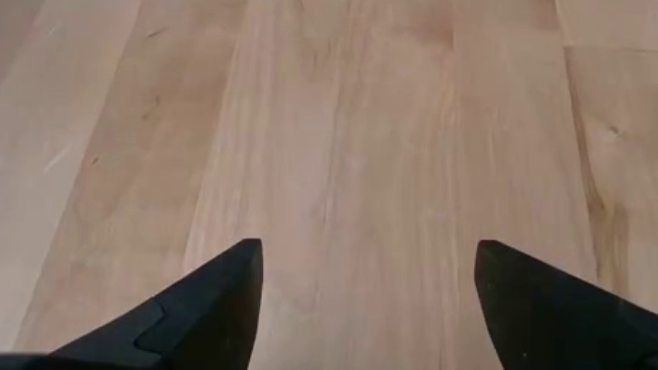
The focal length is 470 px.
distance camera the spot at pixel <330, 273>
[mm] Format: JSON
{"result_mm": 157}
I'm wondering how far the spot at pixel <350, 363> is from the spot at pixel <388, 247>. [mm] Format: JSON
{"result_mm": 40}
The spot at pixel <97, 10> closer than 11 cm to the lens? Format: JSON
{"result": false}
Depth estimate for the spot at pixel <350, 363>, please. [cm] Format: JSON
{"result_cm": 14}
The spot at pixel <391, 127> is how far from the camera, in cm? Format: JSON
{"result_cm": 18}
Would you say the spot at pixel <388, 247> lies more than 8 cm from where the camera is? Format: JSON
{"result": true}
